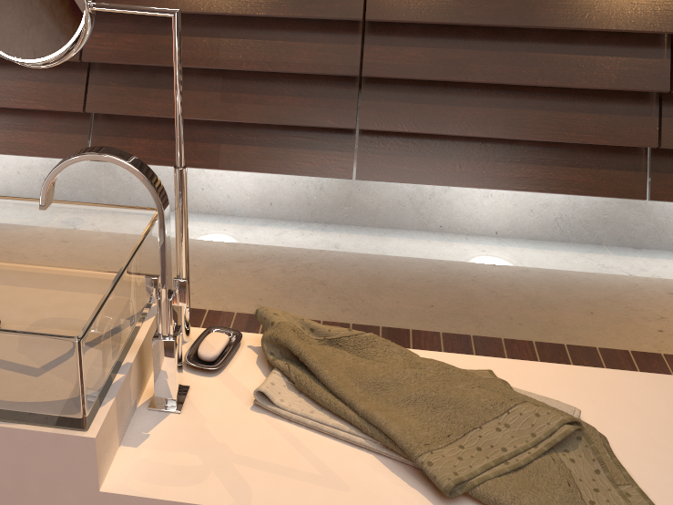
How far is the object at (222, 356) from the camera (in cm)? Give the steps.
Endpoints: (231, 328), (199, 369)
Actual span ≈ 7.7 cm
Apparent span = √((231 − 199)² + (369 − 328)²) = 52 px
Focal length ≈ 810 px
Distance from the camera = focal length × actual span ÷ apparent span = 810 × 7.7 ÷ 52 = 119.9 cm
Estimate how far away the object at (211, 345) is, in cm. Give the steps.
Endpoints: (222, 332), (204, 361)
Actual span ≈ 5.1 cm
Apparent span = √((222 − 204)² + (361 − 332)²) = 34 px
Distance from the camera = focal length × actual span ÷ apparent span = 810 × 5.1 ÷ 34 = 121.5 cm
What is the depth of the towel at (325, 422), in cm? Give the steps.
Endpoints: (254, 391), (580, 416)
Actual span ≈ 43.4 cm
Apparent span = √((580 − 254)² + (416 − 391)²) = 327 px
Distance from the camera = focal length × actual span ÷ apparent span = 810 × 43.4 ÷ 327 = 107.5 cm
